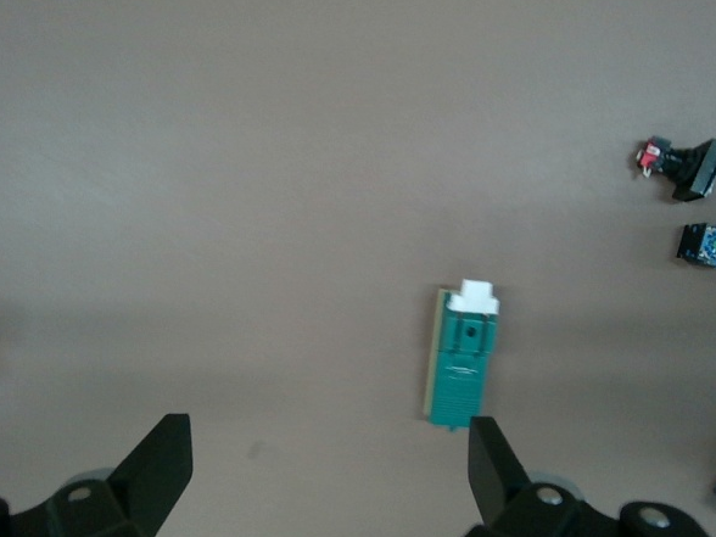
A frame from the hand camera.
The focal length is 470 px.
- Need depth of the load switch at (463, 354) from the camera. Answer in cm. Round it.
- Approx. 41 centimeters.
- Need depth of the spot at pixel (477, 168) from the camera. Answer in cm. Round it.
- Approx. 44 centimeters.
- Need depth of the spot at pixel (229, 484) from the camera. Answer in cm. Round it.
- Approx. 45 centimeters.
- Need depth of the spot at pixel (456, 59) from the camera. Answer in cm. Round it.
- Approx. 43 centimeters.
- Need depth of the spot at pixel (393, 326) from the camera. Answer in cm. Round it.
- Approx. 45 centimeters.
